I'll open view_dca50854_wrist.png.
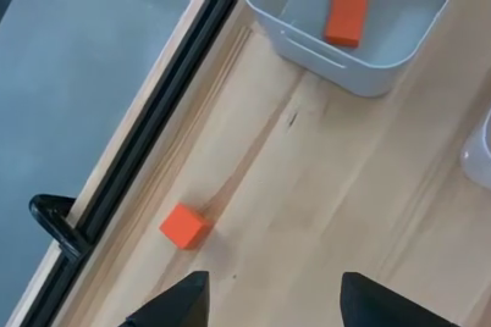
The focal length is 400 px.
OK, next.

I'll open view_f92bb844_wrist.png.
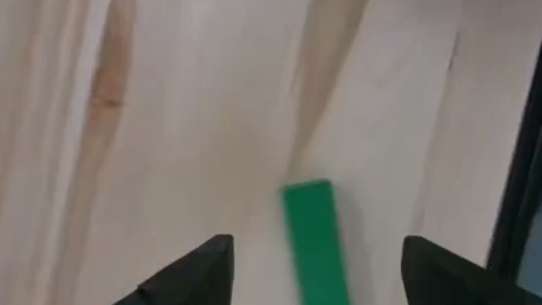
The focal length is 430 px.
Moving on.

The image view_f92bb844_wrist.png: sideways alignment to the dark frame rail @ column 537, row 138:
right 138 mm
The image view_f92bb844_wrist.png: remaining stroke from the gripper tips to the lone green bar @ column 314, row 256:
99 mm
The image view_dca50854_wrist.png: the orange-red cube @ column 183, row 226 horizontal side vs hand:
left
